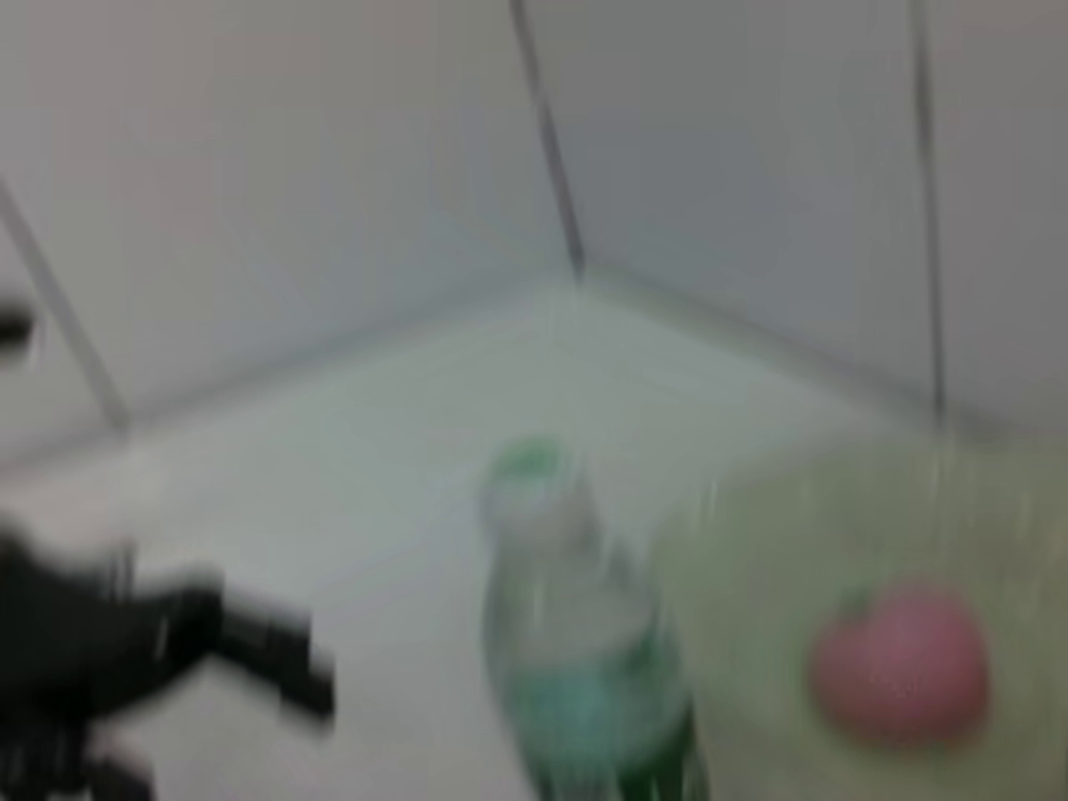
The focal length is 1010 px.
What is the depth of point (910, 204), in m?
0.522
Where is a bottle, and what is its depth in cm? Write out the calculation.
Pixel: (584, 668)
Edges: (486, 655), (658, 607)
Span in the image = √((658 − 486)² + (655 − 607)²) = 179 px
True span ≈ 5.5 cm
Distance = focal length × true span ÷ span in the image = 1010 × 5.5 ÷ 179 = 31.0 cm
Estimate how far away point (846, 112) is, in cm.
53.6
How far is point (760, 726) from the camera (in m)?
0.390
